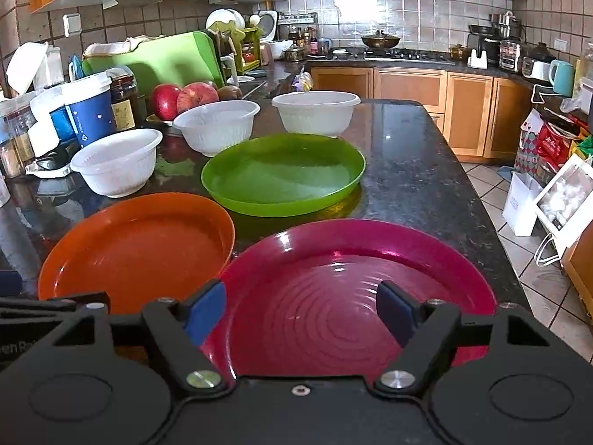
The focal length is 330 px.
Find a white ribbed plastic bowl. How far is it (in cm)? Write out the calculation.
Position in the image: (306, 112)
Edges: (277, 108), (351, 115)
Apparent size = √((351 - 277)² + (115 - 108)²) = 74 px
Real size ≈ 10.3 cm
Distance from the camera = focal length · real size / apparent size = 330 · 10.3 / 74 = 45.9 cm
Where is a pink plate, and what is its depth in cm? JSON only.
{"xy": [300, 292], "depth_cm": 22.3}
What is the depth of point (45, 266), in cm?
22.6
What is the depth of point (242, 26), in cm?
195.5
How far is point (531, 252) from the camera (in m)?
1.67
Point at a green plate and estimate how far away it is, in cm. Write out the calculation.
Position in the image: (281, 174)
Edges: (203, 185), (365, 165)
Apparent size = √((365 - 203)² + (185 - 165)²) = 163 px
Real size ≈ 18.1 cm
Distance from the camera = focal length · real size / apparent size = 330 · 18.1 / 163 = 36.6 cm
